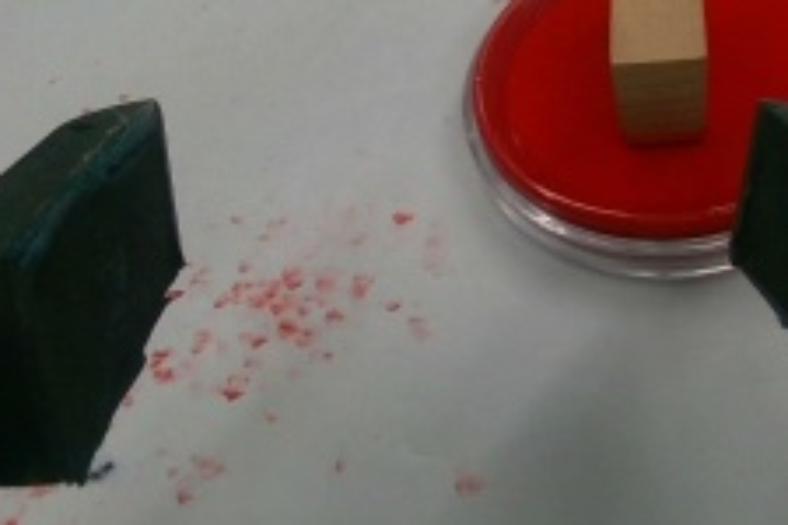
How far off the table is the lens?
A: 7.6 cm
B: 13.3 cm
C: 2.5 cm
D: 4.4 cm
B
